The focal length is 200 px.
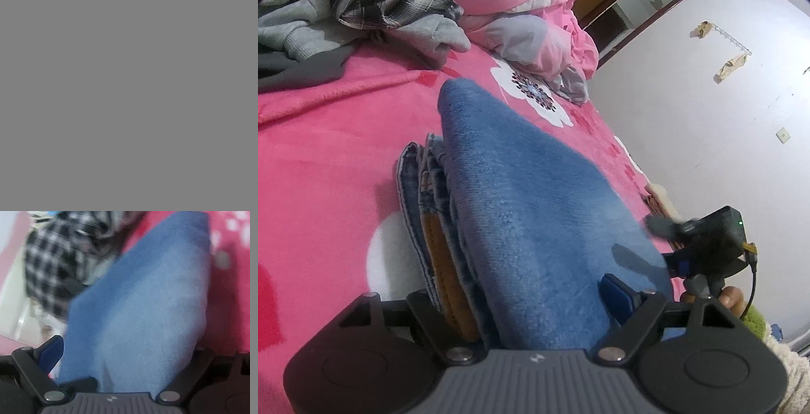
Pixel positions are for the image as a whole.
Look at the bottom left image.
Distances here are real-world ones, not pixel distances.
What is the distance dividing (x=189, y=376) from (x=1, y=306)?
1.360m

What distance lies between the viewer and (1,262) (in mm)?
1196

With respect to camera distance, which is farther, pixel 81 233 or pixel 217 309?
pixel 81 233

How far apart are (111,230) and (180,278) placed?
36.1 centimetres

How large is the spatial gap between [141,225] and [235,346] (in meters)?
0.332

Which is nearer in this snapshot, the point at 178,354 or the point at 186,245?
the point at 178,354

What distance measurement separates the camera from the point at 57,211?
64.2 centimetres

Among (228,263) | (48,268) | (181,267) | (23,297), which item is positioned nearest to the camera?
(181,267)

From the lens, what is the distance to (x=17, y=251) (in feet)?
4.136

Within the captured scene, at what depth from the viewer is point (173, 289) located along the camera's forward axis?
0.102m

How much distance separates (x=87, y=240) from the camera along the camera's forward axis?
45.2cm

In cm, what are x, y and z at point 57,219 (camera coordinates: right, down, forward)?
(-23.3, -32.0, 59.0)

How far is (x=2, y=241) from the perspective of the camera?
1.269m

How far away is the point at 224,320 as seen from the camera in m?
0.139

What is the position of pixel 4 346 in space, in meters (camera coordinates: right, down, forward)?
(-0.789, 0.243, 1.089)

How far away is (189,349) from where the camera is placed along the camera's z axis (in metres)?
0.085

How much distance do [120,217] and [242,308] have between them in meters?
0.324
